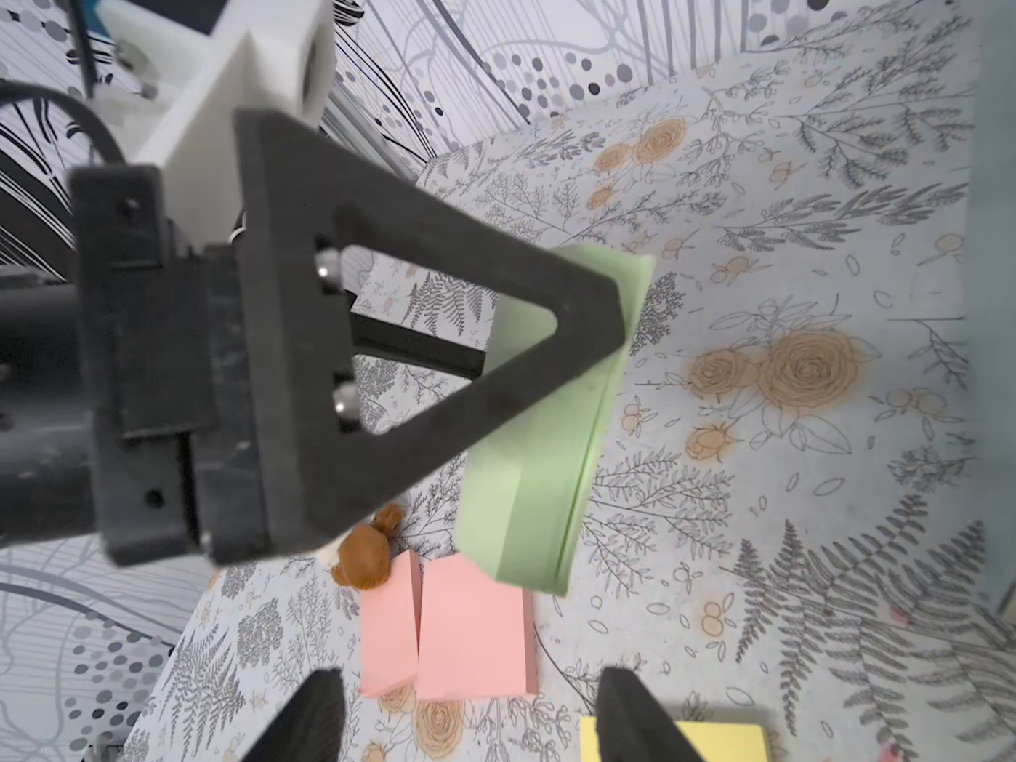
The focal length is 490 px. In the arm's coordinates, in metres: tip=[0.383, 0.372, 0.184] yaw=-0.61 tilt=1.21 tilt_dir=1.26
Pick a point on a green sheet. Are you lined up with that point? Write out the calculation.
Green sheet: pixel (531, 463)
Spot straight below the gripper: (718, 759)
Offset right in the picture ≈ 0.018 m (measured parallel to the ground, though from here the point appears left of the landing spot)
Offset up in the picture ≈ 0.043 m
Picture right, in the arm's axes = (cos(yaw), sin(yaw)) = (cos(-0.61), sin(-0.61)) = (0.820, -0.573)
Picture up, in the arm's axes = (-sin(yaw), cos(yaw)) = (0.573, 0.820)
Move = offset right × picture right + offset up × picture up = 0.018 × (0.820, -0.573) + 0.043 × (0.573, 0.820) = (0.039, 0.025) m
Goal = tip + move = (0.383, 0.372) + (0.039, 0.025) = (0.422, 0.397) m
Length of the move = √(0.039² + 0.025²) = 0.046 m
Lined up (within 0.02 m)? 0.046 ≥ 0.02, so no
